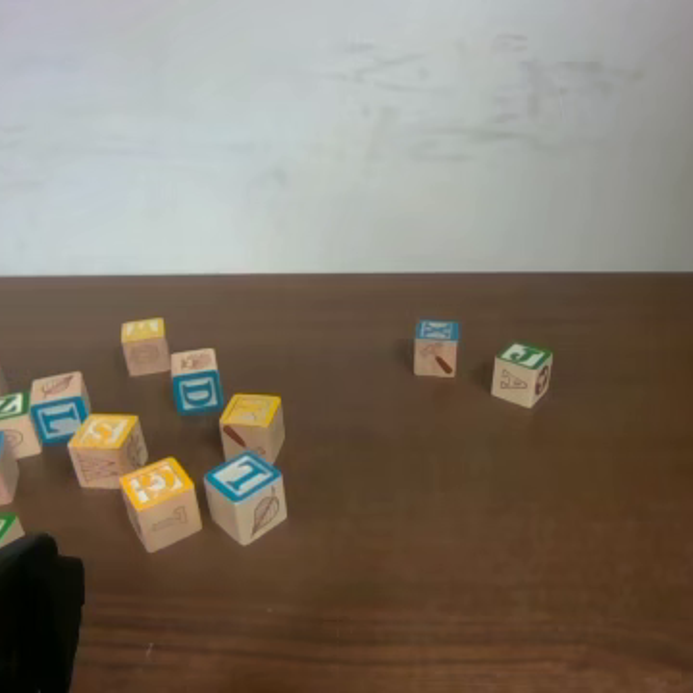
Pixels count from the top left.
Suppose I mirror this picture across its vertical axis. Would the yellow-faced cube near (x=106, y=443) then appear on the left or right?
A: left
B: right
B
Counting sideways only, which of the wooden cube near (x=247, y=501) or the yellow-faced cube near (x=106, y=443) sits farther from the right side of the frame?
A: the yellow-faced cube
B: the wooden cube
A
